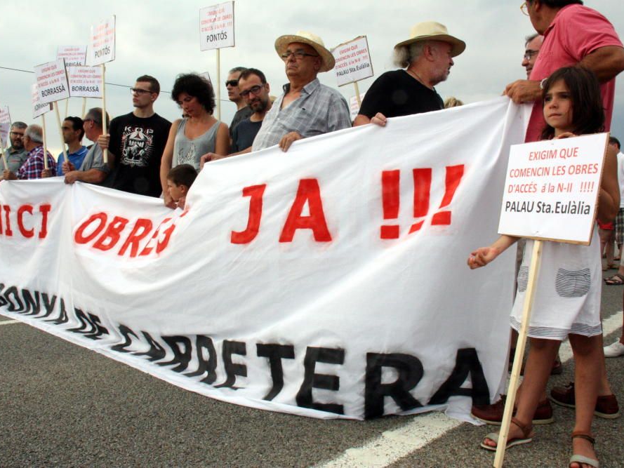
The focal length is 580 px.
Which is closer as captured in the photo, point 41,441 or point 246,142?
point 41,441

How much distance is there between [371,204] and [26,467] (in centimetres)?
187

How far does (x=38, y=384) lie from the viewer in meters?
3.15

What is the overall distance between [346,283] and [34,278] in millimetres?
3450

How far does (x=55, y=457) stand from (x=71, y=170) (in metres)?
4.20

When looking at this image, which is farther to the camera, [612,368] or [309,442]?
[612,368]

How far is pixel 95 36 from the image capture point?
575 cm

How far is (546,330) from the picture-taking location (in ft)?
7.52

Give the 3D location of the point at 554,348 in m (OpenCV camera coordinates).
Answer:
(0.98, 0.46, 2.38)

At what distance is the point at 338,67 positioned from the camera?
24.8 feet

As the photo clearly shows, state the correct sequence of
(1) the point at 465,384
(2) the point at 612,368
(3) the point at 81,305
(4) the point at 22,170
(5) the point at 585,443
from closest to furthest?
1. (5) the point at 585,443
2. (1) the point at 465,384
3. (2) the point at 612,368
4. (3) the point at 81,305
5. (4) the point at 22,170

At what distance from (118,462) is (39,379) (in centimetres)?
132

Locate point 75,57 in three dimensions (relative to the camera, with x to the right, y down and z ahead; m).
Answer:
(-2.67, -1.99, 6.53)

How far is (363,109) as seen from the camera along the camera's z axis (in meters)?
3.33

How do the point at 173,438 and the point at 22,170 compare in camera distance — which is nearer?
the point at 173,438

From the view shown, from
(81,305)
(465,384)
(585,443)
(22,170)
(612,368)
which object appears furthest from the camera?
(22,170)

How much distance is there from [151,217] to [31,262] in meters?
1.65

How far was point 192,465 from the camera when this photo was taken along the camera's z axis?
2156 millimetres

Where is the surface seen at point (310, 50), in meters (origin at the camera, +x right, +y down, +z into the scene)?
(-0.01, -1.18, 3.77)

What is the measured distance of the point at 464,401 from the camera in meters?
2.64

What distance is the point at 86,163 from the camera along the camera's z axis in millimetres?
5843

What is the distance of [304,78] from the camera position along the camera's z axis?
3.79 m

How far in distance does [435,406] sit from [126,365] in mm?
1866
